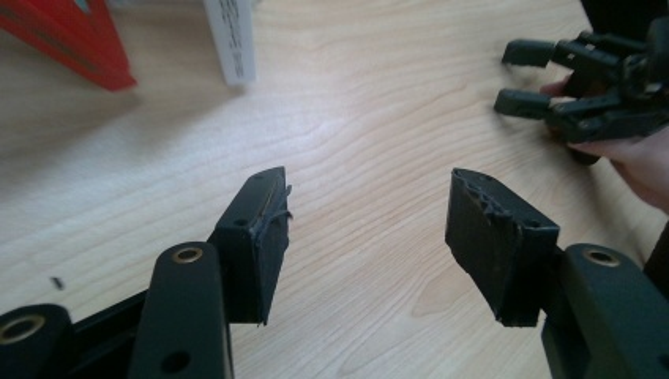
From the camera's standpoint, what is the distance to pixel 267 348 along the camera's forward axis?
166 millimetres

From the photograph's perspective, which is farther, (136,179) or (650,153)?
(650,153)

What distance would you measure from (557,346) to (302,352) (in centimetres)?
13.3

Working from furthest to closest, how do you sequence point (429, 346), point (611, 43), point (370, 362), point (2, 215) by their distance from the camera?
point (611, 43) > point (429, 346) > point (370, 362) > point (2, 215)

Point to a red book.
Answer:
(67, 37)

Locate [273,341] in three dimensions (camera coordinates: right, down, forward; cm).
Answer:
(-3.0, 7.5, 16.8)

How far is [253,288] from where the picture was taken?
7.8cm

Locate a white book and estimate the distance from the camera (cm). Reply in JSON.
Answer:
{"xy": [232, 40], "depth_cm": 14.3}

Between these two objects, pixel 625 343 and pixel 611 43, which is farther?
pixel 611 43

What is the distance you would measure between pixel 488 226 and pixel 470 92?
25.1 cm

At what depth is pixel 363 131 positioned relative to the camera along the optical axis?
0.747 feet

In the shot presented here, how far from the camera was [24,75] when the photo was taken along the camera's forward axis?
0.142 metres

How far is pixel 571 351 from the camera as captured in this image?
6.5 centimetres

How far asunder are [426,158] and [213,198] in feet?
0.506

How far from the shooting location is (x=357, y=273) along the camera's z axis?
0.657 feet

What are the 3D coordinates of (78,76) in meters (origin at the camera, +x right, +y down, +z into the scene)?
(-0.114, -0.050, 0.151)

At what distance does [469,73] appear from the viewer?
305mm

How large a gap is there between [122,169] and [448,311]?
20.9cm

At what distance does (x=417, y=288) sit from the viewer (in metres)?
0.220

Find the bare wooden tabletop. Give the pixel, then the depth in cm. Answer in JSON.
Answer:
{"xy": [355, 101], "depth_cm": 23.0}
